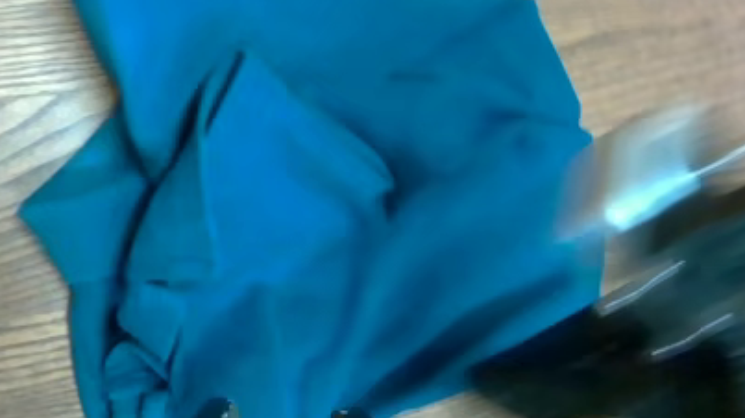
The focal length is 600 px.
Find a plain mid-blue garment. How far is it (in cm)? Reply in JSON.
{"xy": [293, 221], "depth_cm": 36.1}
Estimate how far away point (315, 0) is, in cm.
37.9
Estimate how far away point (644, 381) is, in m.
0.186
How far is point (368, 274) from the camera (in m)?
0.372
